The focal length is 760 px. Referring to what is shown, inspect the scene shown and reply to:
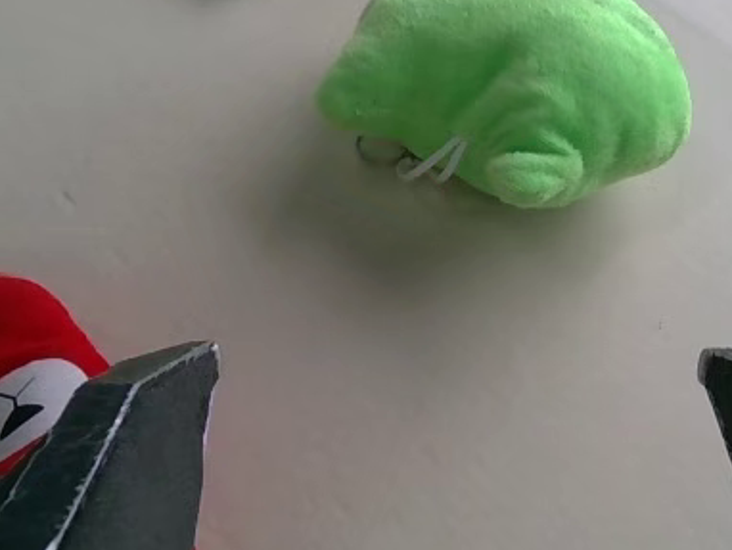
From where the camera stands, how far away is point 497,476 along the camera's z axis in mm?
178

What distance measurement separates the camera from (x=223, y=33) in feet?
0.810

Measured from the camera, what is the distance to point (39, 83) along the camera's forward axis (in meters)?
0.236

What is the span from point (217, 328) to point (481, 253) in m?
0.073

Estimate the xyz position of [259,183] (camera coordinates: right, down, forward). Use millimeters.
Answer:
(-30, -26, 217)

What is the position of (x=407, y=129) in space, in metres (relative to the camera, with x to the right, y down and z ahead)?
(0.012, -0.042, 0.220)

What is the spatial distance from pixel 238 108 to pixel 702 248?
0.142 m

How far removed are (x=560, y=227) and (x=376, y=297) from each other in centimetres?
5.6

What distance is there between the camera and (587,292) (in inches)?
7.93

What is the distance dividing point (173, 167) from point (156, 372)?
147 mm

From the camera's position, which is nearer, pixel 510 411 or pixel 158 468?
pixel 158 468

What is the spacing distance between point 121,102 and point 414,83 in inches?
3.53

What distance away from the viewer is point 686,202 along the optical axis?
0.710ft

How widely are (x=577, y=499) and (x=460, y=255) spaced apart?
0.070 m

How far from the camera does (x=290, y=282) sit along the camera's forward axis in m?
0.203

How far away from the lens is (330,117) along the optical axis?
0.734ft

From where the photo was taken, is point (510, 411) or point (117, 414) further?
point (510, 411)

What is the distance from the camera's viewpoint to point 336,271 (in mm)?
206

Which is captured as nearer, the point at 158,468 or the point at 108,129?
the point at 158,468

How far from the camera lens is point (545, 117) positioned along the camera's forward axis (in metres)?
0.205

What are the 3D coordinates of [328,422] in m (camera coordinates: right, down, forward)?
(-0.009, 0.036, 0.183)
